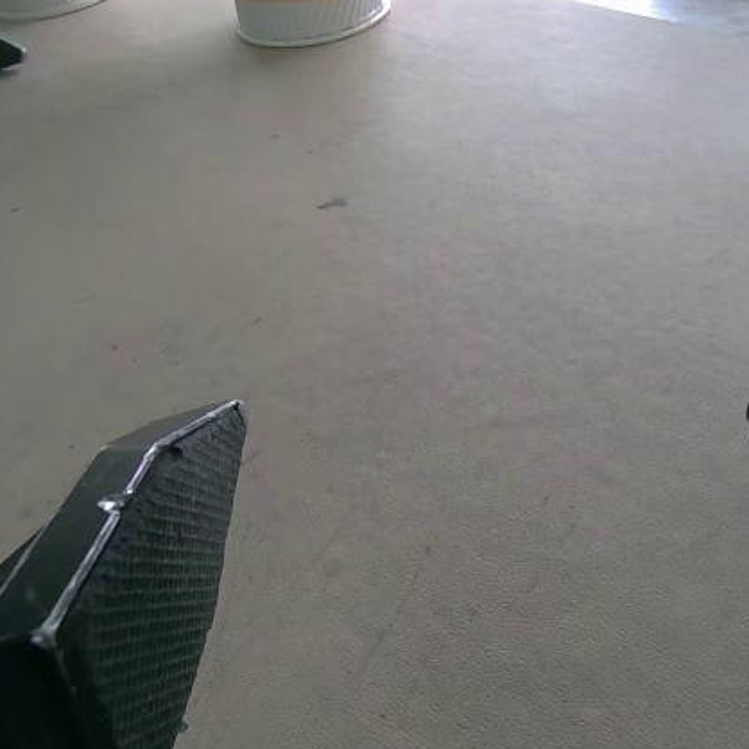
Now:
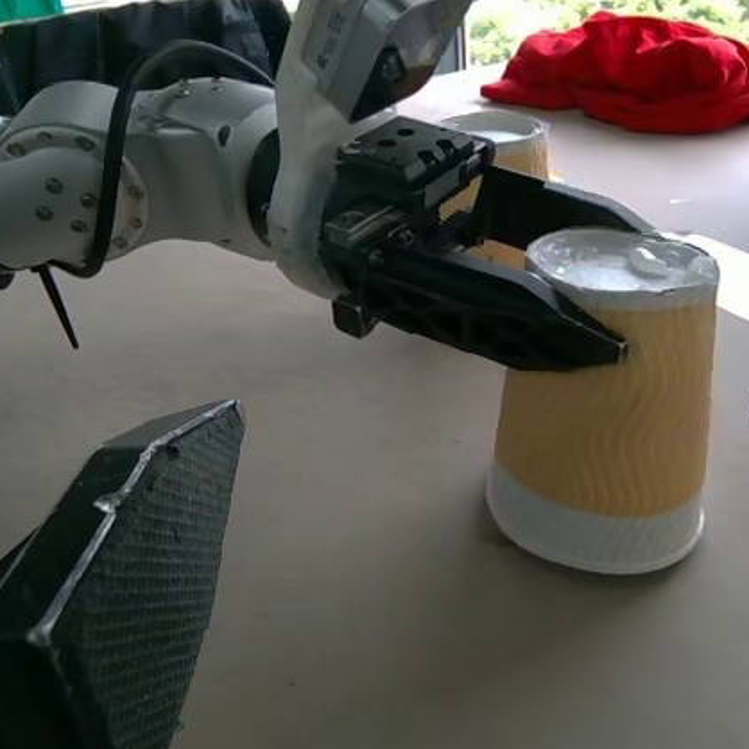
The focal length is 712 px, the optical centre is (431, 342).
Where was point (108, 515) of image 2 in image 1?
on the gripper
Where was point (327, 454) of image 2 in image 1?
[150, 168]
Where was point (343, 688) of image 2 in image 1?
[169, 344]
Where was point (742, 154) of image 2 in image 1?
out of view
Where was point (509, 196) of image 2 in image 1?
out of view
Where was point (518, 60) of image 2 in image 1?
out of view
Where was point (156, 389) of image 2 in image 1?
out of view
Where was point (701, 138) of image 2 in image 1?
out of view
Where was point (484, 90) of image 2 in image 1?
out of view
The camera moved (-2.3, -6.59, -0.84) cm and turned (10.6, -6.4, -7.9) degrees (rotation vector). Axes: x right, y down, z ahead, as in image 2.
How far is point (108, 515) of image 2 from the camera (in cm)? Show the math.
Same point in image 1: it moves with the camera, so can't triangulate
Estimated depth ≈ 6.7 cm
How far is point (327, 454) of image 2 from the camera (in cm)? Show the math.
Same point in image 1: (150, 168)
Lens distortion: small
With the camera's turn undone = (150, 168) rotated by (-10.6, 6.4, 7.9) degrees = (261, 277)
Shift in y = 277 - 454 = -177 px
Pixels from centre = 277 - 342 = -65 px
Depth = (focal length * move down - pixels from centre * move ahead) / shift = (712 * (-6.59) - (-65) * (-0.84)) / (-177) = (-4692.08 - 54.6) / (-177) = -4746.68 / (-177) = 26.8 cm
